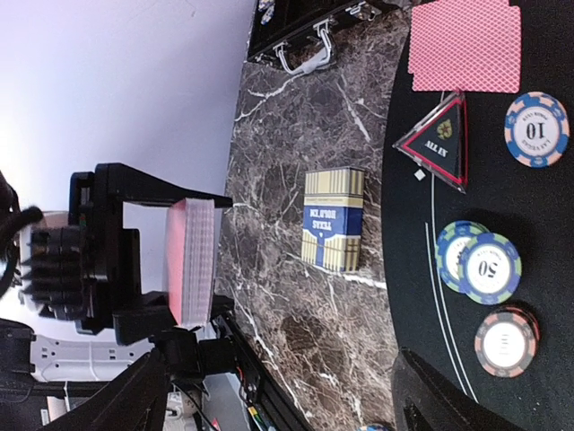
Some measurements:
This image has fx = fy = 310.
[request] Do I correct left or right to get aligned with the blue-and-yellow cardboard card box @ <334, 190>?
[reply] Right
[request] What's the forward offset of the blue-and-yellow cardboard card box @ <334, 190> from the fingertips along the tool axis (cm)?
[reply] Roughly 18.9cm
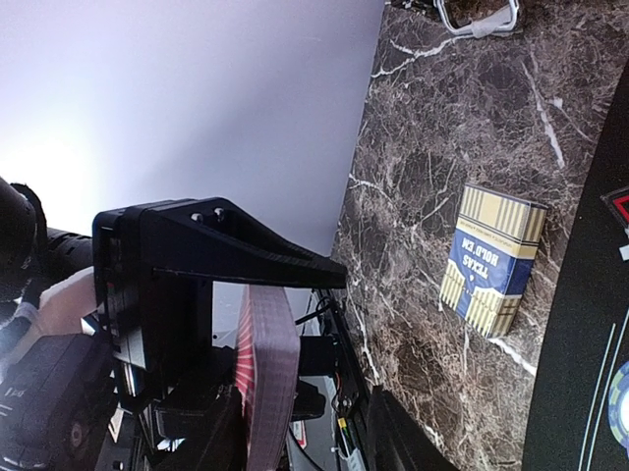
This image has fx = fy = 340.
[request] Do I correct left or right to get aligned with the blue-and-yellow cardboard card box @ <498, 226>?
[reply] Right
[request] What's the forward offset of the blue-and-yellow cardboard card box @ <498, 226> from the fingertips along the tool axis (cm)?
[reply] Roughly 11.0cm
